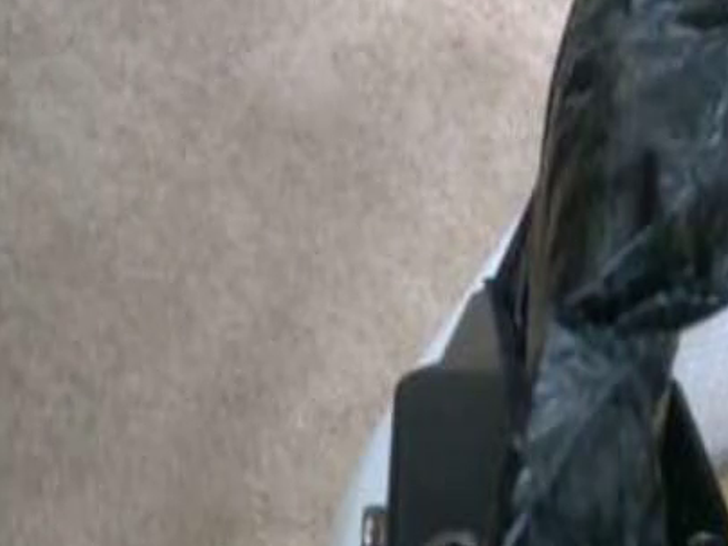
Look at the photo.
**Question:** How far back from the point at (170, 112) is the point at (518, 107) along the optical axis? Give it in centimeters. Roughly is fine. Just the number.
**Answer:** 10

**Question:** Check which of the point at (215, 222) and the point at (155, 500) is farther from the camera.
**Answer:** point at (215, 222)

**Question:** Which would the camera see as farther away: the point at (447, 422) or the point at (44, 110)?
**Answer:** point at (44, 110)

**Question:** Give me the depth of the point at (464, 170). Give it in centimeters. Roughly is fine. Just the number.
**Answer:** 65

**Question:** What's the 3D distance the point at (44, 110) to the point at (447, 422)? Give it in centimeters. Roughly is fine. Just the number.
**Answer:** 51

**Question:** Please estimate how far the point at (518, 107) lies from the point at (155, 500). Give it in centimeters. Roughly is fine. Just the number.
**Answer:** 38

